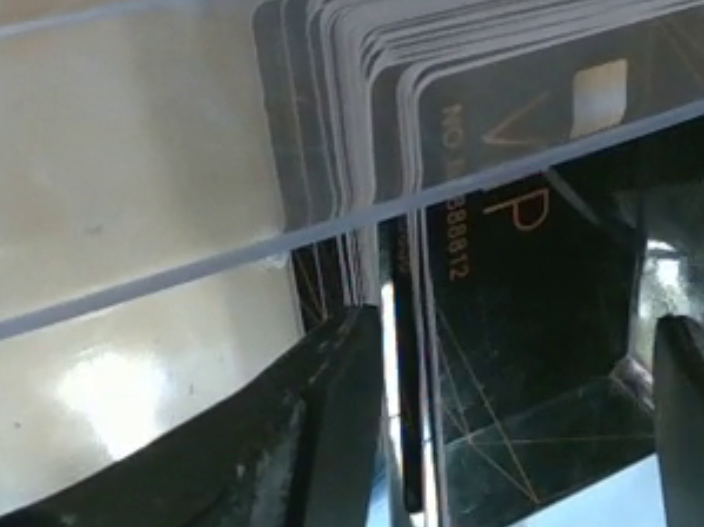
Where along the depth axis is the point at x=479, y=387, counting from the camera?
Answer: ~147mm
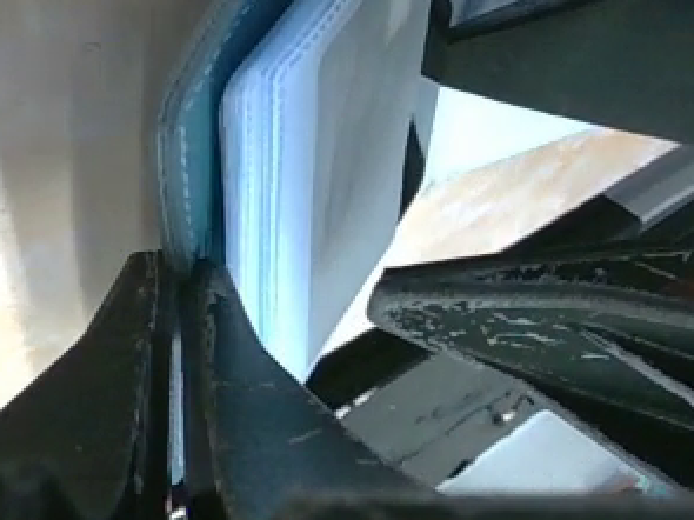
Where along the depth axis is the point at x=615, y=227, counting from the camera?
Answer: ~384mm
